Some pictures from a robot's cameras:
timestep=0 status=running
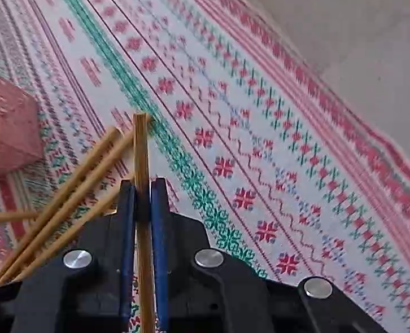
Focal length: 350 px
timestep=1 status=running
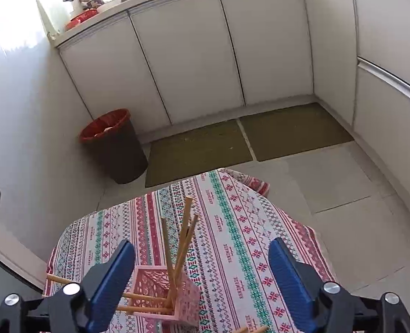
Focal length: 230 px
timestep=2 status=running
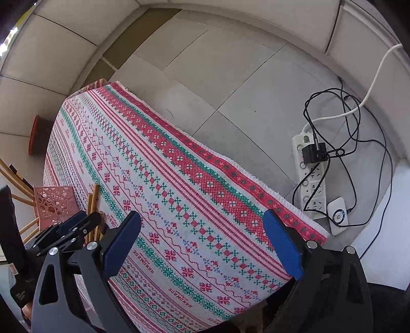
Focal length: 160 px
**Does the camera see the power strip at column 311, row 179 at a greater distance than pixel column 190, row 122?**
No.

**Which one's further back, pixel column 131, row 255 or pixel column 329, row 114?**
pixel column 329, row 114

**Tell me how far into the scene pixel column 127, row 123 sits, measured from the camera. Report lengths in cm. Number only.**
19.6

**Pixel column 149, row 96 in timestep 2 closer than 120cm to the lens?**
Yes.

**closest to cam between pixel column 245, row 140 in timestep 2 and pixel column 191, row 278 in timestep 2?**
pixel column 191, row 278 in timestep 2

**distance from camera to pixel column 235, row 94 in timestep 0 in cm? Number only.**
26.9

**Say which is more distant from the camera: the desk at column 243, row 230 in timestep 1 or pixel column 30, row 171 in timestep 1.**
pixel column 30, row 171 in timestep 1

